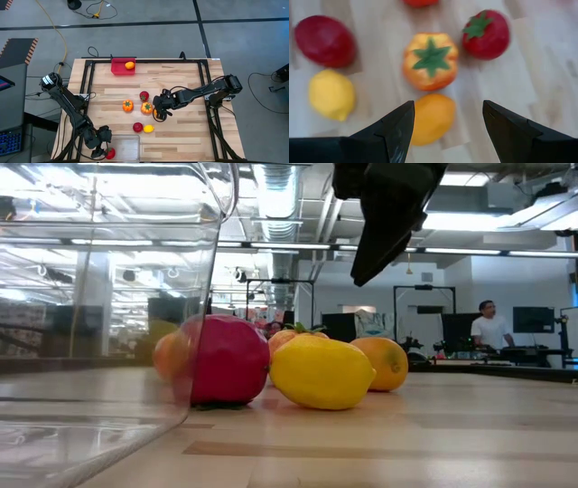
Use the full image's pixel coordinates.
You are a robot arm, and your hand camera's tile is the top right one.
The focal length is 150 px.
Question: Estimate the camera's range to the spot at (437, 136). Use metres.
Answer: 0.189 metres

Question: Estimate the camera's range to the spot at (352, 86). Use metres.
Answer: 0.209 metres

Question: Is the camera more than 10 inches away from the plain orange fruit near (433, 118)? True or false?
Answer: false

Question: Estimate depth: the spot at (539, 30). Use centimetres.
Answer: 26.5 centimetres

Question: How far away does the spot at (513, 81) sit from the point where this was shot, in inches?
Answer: 9.7 inches

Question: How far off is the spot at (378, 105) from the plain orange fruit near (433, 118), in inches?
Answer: 3.8 inches

